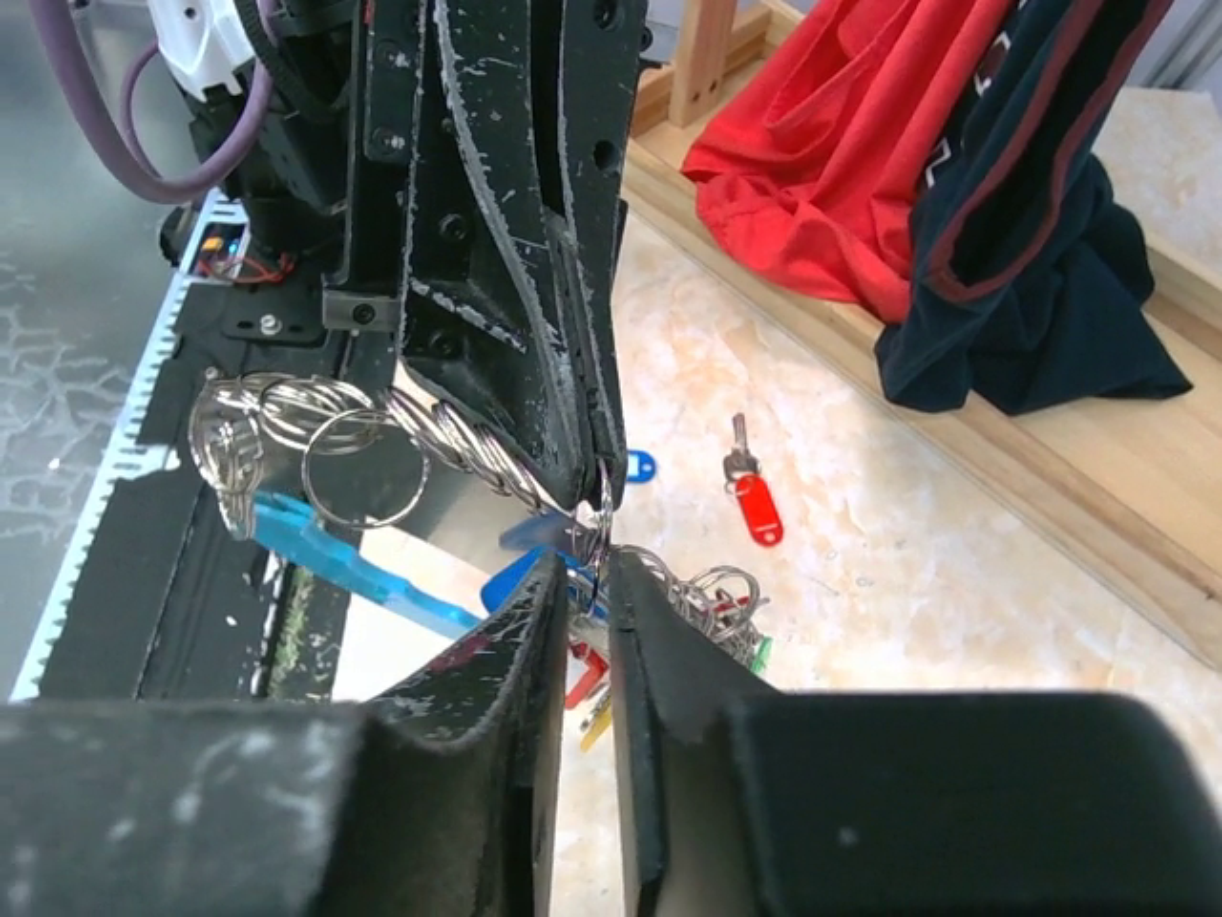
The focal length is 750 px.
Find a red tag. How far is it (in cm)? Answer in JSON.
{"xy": [753, 495], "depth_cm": 48.2}
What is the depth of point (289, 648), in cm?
43.4
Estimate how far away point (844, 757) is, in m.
0.036
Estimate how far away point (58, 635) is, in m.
0.415
